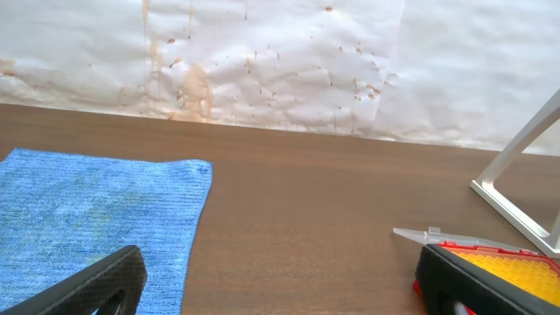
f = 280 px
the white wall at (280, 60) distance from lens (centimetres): 56.8
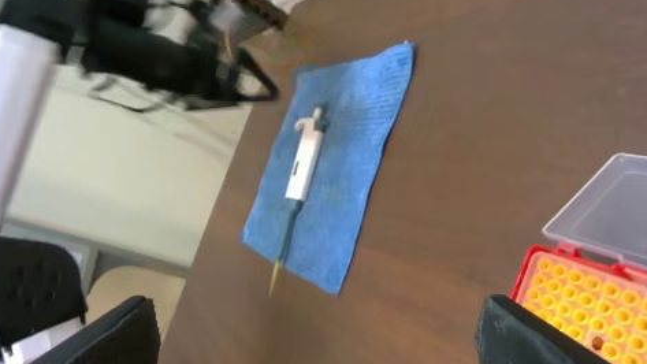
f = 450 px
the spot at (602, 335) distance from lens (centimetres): 22.5
